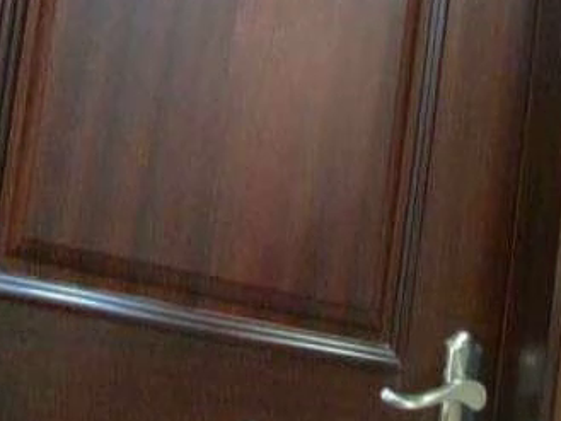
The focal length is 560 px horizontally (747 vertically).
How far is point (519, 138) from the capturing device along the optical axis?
0.622m

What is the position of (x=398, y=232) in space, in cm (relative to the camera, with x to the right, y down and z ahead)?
(13.1, 1.9, 60.9)

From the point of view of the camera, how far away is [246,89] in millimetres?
604

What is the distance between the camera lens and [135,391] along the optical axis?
57.9cm

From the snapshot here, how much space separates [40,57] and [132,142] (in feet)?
0.341

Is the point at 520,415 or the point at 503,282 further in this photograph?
the point at 503,282

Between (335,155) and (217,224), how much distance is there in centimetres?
13.7

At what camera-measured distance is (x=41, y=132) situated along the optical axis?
0.588 m

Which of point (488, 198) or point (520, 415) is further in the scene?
point (488, 198)

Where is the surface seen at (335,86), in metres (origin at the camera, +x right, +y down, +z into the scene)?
(0.061, -0.101, 0.611)

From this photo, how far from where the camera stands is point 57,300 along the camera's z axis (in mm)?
579

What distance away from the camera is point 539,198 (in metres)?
0.575

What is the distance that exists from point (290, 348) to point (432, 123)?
0.245m

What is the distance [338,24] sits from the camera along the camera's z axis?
61.4 centimetres

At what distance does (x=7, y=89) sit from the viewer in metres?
0.585

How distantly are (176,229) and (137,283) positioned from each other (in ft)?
0.186

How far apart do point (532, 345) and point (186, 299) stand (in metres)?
0.364

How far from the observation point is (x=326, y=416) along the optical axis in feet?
1.931

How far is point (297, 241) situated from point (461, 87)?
229 mm

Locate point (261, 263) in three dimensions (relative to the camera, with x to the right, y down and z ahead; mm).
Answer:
(-18, 43, 597)
